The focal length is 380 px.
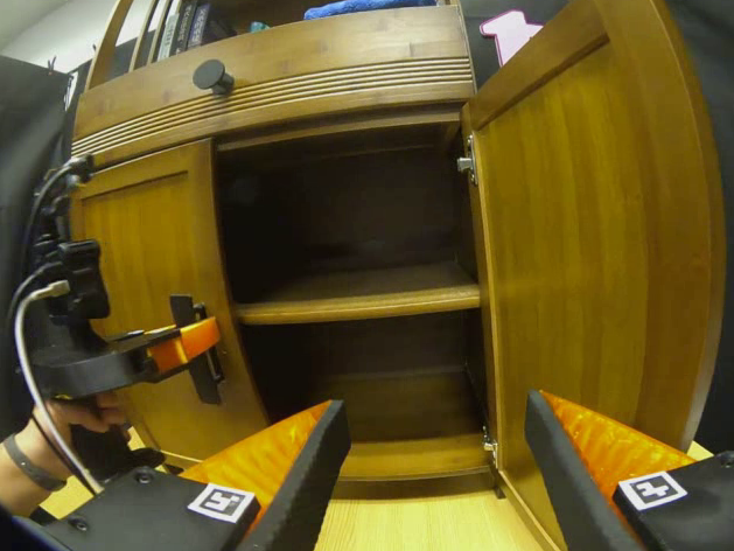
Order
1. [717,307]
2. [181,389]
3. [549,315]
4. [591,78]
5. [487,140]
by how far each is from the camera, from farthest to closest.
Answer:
[181,389] > [487,140] > [549,315] > [591,78] > [717,307]

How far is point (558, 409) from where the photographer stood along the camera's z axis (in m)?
0.120

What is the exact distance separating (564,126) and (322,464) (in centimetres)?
19.7

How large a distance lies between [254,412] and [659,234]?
0.406 m

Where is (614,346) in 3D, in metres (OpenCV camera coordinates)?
(0.110, 0.040, 0.141)

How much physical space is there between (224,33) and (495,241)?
0.685 meters

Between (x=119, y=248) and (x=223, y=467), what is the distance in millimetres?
360

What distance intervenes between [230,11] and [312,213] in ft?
1.795

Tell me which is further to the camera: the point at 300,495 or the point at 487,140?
the point at 487,140

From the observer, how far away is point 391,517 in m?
0.488

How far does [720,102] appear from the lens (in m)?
0.453

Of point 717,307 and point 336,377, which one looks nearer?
point 717,307

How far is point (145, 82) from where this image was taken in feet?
1.052

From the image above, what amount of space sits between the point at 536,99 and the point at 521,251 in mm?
123

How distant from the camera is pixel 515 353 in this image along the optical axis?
0.963ft

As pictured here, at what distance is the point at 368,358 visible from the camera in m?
0.783

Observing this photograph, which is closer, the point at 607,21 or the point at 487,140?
the point at 607,21

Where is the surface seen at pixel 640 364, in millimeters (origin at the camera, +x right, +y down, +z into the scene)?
(108, 45, 119)

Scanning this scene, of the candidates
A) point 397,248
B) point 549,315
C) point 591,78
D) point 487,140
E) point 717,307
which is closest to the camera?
point 717,307

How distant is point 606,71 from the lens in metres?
0.103

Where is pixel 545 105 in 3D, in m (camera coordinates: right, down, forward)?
(0.095, -0.104, 0.166)

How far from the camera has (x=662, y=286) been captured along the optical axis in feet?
0.332

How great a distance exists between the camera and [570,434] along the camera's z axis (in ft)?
0.335
